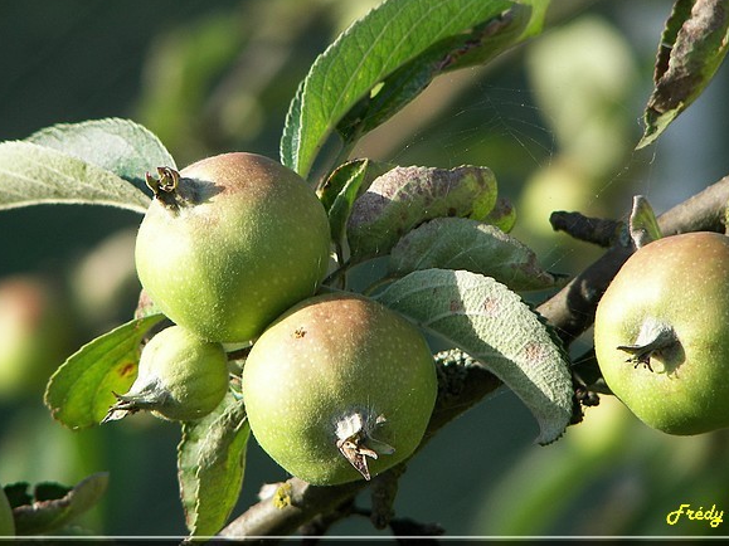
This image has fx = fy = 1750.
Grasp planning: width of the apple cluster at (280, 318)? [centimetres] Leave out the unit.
8.0

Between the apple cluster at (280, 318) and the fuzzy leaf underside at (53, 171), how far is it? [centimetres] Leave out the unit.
8.0

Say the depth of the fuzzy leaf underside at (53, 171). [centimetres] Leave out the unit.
42.8

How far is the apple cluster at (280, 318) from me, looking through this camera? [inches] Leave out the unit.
15.1

